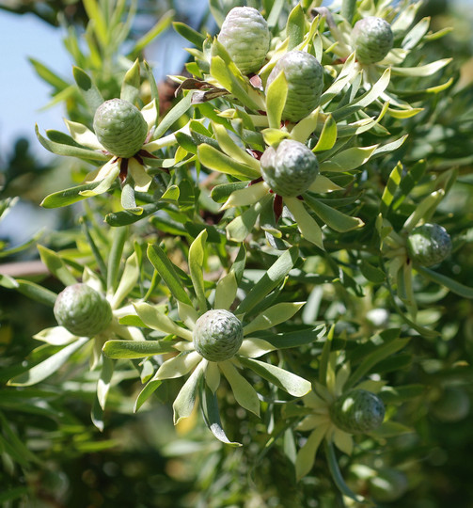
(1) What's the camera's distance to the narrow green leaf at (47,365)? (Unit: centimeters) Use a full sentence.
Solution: From the lens, the narrow green leaf at (47,365) is about 29.9 cm away.
